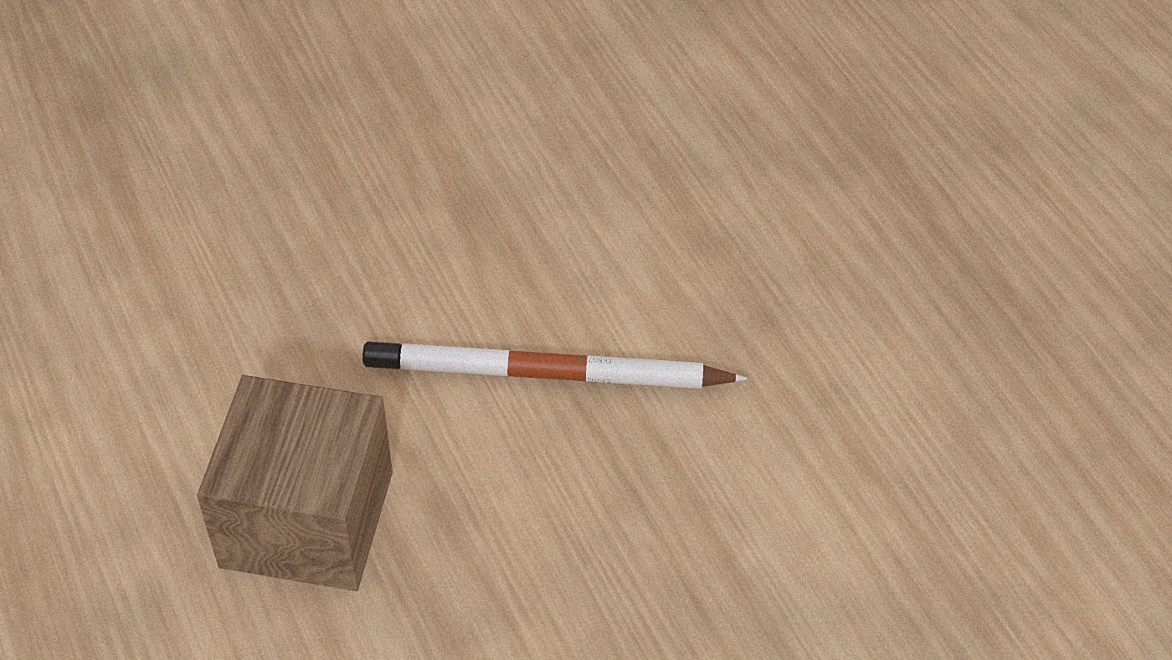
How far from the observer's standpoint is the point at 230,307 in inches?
26.66

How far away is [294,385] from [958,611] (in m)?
0.241

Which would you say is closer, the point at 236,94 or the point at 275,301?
the point at 275,301

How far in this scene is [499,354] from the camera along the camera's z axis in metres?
0.653

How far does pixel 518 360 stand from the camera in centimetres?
65.2

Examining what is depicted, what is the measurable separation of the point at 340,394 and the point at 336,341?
79 mm

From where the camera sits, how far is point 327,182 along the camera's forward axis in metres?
0.718

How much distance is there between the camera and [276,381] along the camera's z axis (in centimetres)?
59.5

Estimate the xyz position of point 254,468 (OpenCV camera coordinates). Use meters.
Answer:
(-0.109, 0.046, 0.573)

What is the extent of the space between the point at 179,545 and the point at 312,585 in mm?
51

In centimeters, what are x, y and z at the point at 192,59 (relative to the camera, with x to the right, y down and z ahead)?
(-17.2, -11.8, 76.1)

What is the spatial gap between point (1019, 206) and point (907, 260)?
5.8 cm

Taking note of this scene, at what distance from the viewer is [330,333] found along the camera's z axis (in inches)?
26.38

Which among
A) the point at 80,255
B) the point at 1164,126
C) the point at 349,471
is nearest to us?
the point at 349,471

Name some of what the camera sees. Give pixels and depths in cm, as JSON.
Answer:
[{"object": "pen", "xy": [544, 365], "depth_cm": 65.2}]

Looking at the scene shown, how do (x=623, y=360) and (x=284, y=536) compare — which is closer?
(x=284, y=536)

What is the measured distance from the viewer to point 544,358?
25.68 inches

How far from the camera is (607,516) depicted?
24.49 inches
